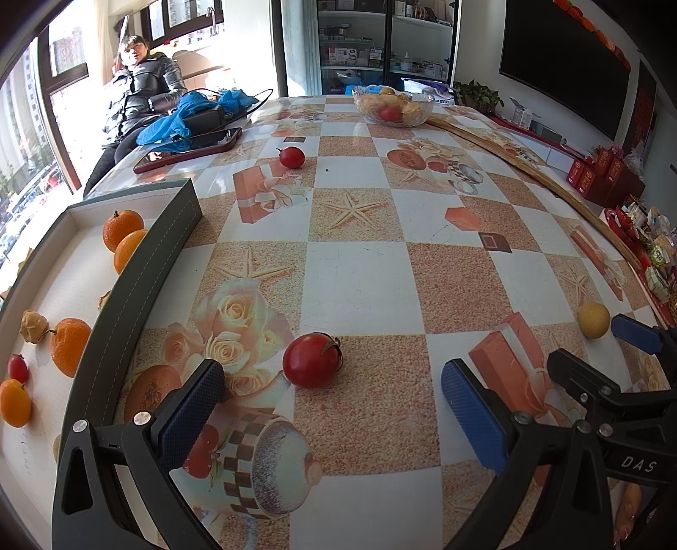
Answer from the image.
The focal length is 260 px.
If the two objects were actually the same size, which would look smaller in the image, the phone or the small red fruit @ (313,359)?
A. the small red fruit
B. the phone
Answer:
B
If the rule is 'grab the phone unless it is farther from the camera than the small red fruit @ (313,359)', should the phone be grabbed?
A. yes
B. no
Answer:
B
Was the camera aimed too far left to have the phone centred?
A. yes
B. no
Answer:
B
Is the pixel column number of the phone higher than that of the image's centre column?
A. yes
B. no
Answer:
B
